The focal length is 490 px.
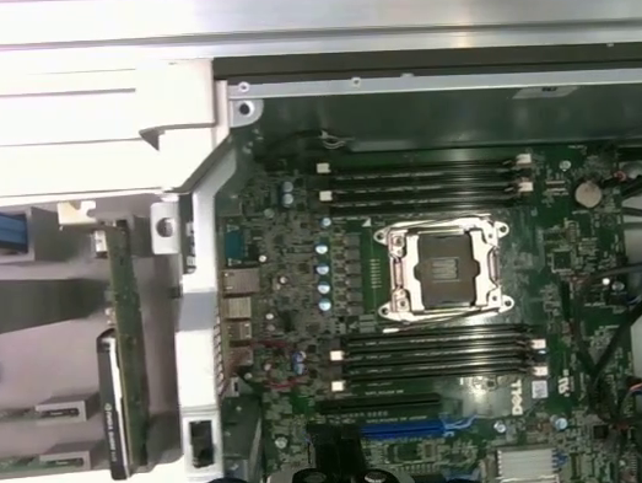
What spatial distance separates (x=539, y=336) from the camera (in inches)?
14.26

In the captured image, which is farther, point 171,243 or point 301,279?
point 301,279

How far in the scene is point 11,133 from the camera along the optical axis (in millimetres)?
378

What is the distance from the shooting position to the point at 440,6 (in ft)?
1.302

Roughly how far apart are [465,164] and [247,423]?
242 millimetres

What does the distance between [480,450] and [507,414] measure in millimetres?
34

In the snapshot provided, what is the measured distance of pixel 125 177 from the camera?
0.378 m

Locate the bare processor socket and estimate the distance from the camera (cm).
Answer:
(447, 268), 36.3 cm

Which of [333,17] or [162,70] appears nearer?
[162,70]

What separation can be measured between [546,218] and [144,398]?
0.320m

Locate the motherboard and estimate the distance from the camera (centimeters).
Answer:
(287,282), 35.7 centimeters

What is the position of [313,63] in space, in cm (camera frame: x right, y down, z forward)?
(-0.3, -7.9, 21.8)

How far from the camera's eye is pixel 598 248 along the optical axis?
14.67 inches

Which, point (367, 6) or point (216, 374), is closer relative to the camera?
point (216, 374)

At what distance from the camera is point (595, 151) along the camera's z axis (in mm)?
377

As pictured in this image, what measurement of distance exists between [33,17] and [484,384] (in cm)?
45.4

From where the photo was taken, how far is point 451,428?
34.4 cm

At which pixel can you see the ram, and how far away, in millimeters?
(122,317), 295 millimeters

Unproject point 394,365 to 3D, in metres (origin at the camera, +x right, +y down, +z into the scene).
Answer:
(0.055, 0.092, 0.357)

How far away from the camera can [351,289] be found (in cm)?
35.9
